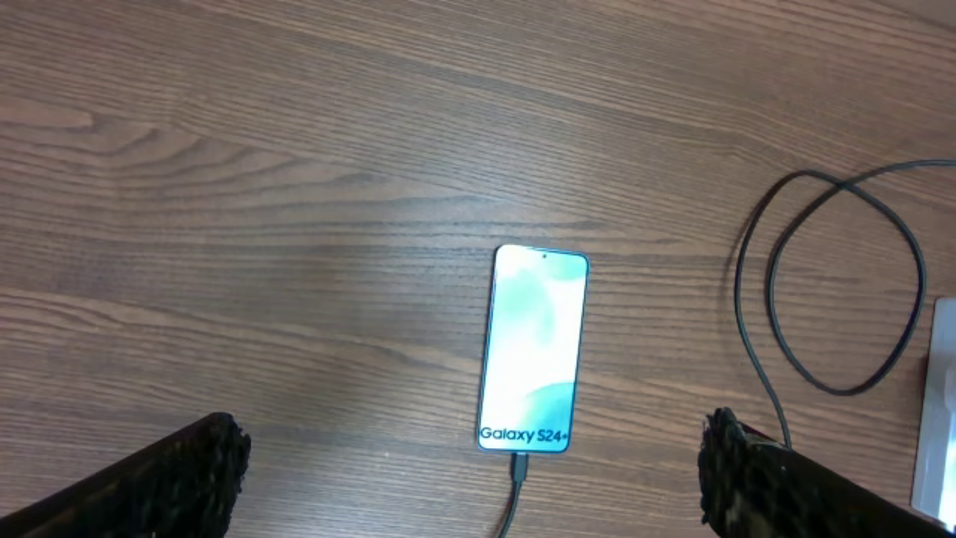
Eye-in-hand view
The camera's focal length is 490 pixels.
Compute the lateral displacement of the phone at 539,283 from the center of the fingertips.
4.7 cm to the right.
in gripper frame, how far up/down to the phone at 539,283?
10.3 cm down.
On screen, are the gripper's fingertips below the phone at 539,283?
Yes.
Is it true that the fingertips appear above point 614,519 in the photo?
Yes.
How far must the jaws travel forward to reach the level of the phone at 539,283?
26.3 cm.
